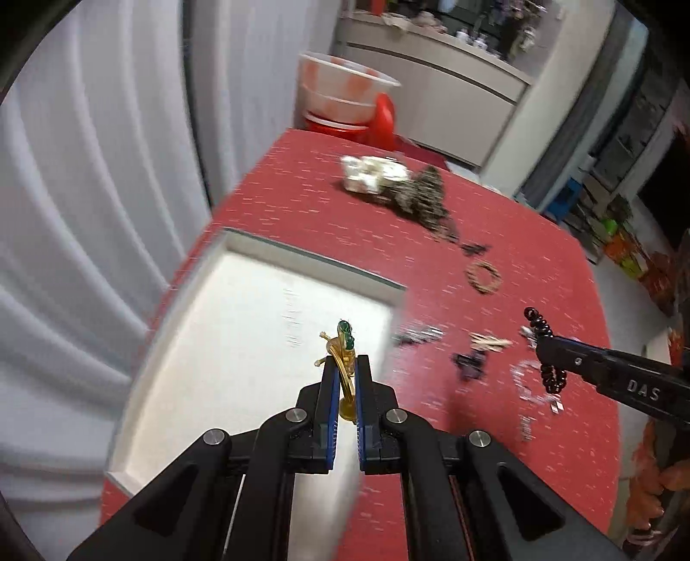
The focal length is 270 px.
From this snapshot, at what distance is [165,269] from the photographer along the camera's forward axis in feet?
1.462

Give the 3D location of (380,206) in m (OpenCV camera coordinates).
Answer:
(0.050, -0.131, 0.379)

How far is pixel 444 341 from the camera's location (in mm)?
283

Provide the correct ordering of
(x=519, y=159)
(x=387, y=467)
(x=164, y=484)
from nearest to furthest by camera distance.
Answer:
(x=164, y=484) < (x=387, y=467) < (x=519, y=159)

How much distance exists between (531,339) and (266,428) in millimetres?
364

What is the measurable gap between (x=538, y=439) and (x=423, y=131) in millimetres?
1778

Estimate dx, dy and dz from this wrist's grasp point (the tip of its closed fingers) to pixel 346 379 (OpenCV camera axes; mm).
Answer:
(0, 4, -15)

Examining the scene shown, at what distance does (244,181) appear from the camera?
36.3cm

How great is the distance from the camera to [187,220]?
483mm

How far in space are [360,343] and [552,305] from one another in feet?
1.132

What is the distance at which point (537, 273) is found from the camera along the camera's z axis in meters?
0.381

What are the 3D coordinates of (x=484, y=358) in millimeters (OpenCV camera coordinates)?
(163, 76, 279)

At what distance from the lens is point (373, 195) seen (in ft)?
1.229

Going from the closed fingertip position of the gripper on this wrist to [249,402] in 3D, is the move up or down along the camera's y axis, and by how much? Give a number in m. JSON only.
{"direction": "down", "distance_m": 0.063}

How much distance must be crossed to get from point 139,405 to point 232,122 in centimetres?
62.6

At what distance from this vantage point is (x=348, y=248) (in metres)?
0.325

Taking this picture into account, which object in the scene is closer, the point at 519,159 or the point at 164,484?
the point at 164,484

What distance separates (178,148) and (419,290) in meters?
0.473

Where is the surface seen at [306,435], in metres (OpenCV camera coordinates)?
(-0.013, 0.044, 0.074)

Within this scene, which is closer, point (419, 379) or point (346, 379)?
point (346, 379)

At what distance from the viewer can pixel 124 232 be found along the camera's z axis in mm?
287

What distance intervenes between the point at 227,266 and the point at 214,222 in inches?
3.23

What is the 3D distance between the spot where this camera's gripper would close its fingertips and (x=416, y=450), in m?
0.072

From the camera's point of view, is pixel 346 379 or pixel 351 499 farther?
pixel 351 499

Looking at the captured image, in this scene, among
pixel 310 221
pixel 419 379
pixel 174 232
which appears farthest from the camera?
pixel 174 232

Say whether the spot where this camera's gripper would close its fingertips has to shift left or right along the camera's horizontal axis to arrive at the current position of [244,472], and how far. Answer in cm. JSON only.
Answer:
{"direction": "left", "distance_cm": 3.1}

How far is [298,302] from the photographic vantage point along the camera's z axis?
272mm
